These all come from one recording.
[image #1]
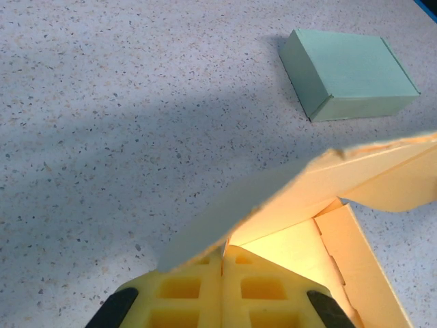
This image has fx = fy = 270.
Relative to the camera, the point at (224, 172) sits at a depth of 9.8 inches.
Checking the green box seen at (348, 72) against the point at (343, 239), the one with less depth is the point at (343, 239).
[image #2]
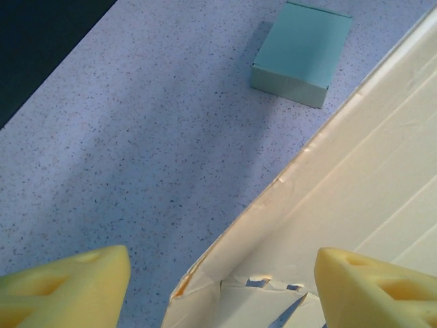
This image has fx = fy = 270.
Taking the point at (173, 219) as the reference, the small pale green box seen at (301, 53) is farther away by 2.1 inches.
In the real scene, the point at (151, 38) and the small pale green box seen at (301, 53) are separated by 9.6 inches, point to point.
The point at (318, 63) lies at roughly 13.8 inches from the camera.
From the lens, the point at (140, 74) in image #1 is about 10.5 inches away.
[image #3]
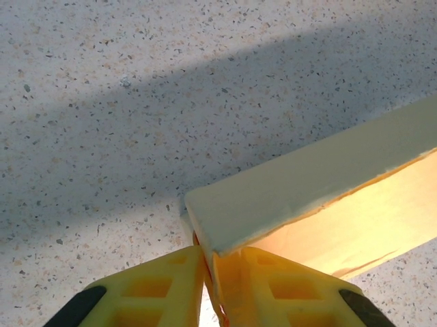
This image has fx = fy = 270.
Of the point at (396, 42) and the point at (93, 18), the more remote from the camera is the point at (396, 42).
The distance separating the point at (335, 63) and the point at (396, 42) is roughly 2.7 inches.
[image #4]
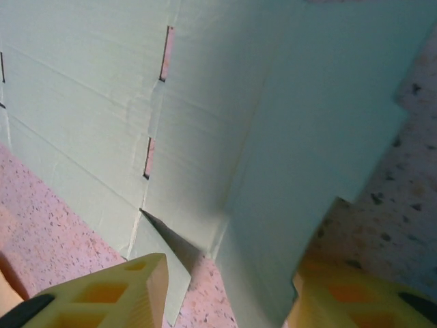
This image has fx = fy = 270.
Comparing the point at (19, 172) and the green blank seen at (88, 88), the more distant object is the point at (19, 172).
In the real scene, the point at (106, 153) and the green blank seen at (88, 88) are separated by 1.3 inches, point to point.
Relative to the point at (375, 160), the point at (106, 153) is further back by 2.7 inches.
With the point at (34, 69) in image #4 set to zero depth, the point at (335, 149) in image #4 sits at -3.4 inches.
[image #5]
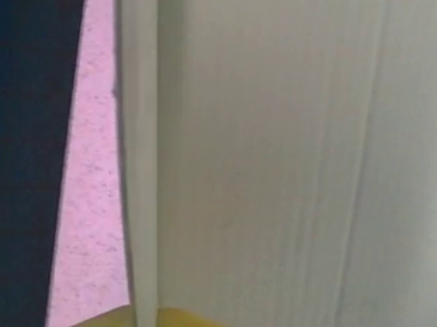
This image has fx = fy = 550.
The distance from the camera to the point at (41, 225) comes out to 17.5 inches.
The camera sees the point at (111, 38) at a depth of 15.7 inches.
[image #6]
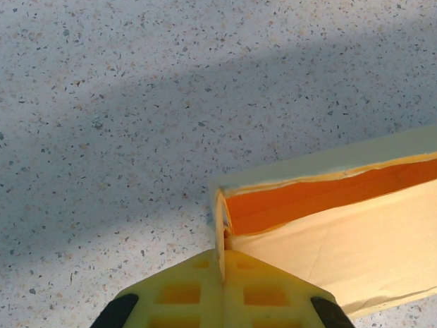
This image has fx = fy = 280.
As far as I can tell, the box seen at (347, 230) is 6.1 inches from the camera.
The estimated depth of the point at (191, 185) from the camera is 7.5 inches.
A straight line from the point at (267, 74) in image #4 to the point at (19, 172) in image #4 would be 8.6 inches long.
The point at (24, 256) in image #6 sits 7.0 inches from the camera.
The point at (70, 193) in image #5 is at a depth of 17.3 inches.
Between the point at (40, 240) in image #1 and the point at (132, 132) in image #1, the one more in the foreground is the point at (40, 240) in image #1.
